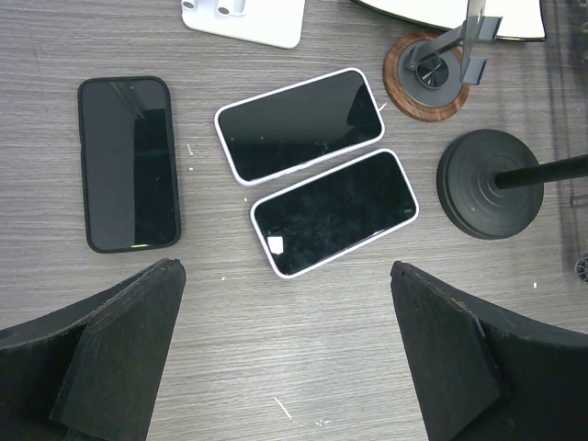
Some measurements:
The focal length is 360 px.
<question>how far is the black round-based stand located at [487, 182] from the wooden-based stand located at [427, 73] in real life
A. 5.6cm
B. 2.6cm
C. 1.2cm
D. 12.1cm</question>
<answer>D. 12.1cm</answer>
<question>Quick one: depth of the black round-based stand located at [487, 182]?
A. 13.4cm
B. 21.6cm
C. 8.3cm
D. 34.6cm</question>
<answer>D. 34.6cm</answer>
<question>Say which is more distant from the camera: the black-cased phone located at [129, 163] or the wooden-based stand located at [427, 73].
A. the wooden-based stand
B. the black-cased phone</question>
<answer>A. the wooden-based stand</answer>
